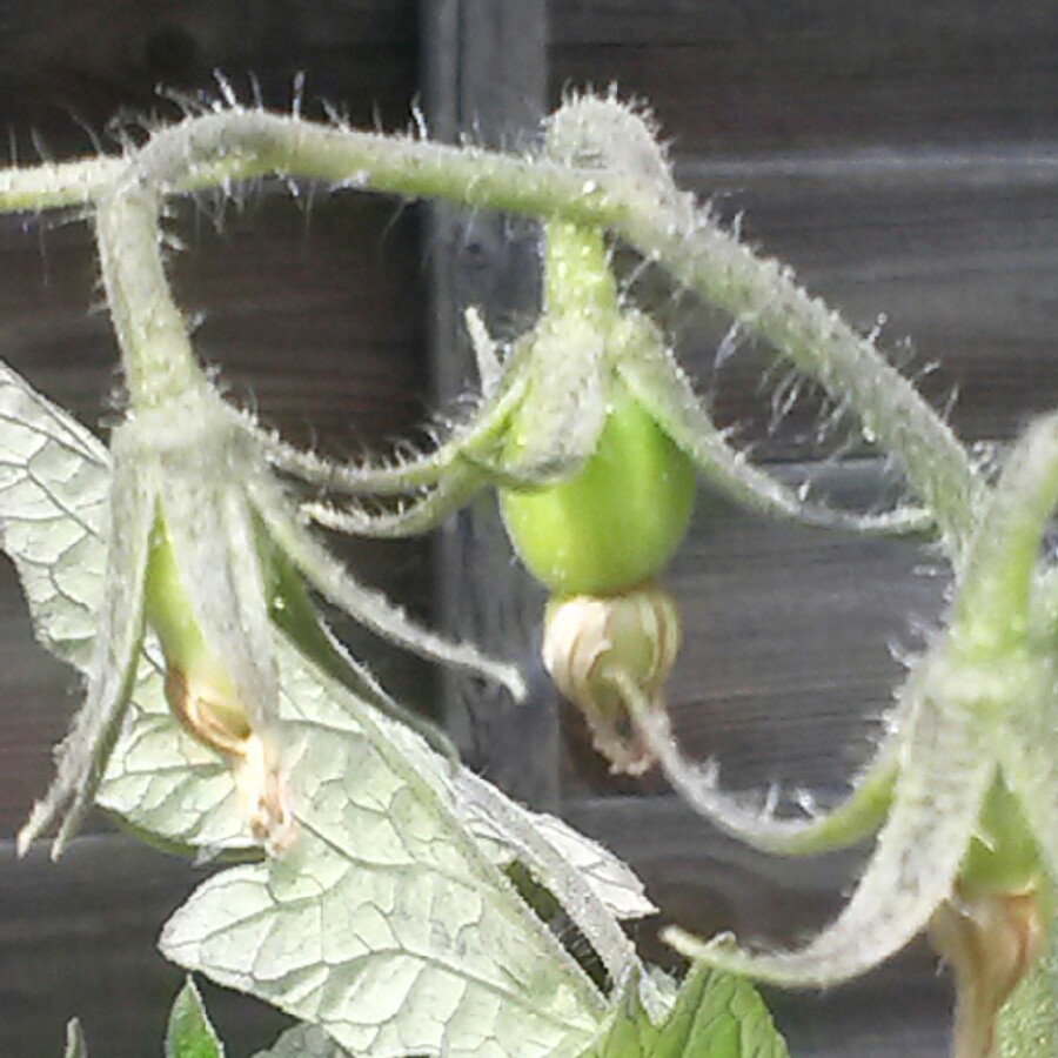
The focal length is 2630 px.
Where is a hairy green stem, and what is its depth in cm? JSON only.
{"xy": [142, 299], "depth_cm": 10.2}
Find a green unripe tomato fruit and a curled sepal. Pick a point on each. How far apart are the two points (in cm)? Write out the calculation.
Green unripe tomato fruit: pixel (605, 508), depth ~ 11.9 cm
Curled sepal: pixel (102, 667), depth ~ 10.3 cm
Gap in the image plane ~ 2.1 cm
Depth gap = 11.9 - 10.3 = 1.6 cm
Distance = sqrt(gap in the image plane**2 + depth gap**2) = sqrt(2.1**2 + 1.6**2) = 2.6 cm
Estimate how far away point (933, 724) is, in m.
0.104
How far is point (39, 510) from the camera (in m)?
0.140
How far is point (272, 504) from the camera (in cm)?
10.6
